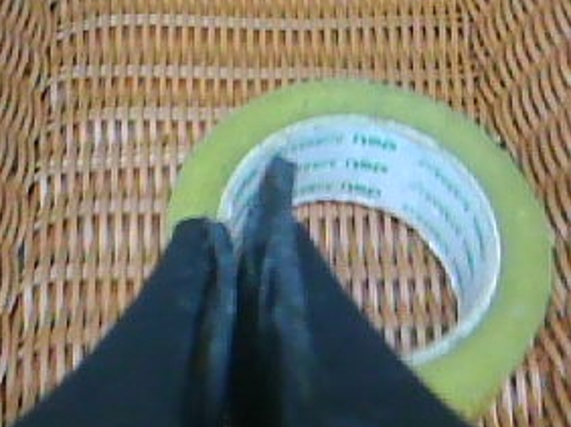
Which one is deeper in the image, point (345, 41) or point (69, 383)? Point (345, 41).
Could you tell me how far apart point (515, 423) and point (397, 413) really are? 10.1 inches.
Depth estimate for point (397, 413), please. 2.9 inches.
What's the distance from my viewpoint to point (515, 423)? 12.5 inches.
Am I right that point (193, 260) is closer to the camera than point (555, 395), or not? Yes.
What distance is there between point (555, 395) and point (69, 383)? 10.4 inches.
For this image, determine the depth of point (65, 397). 2.9 inches.
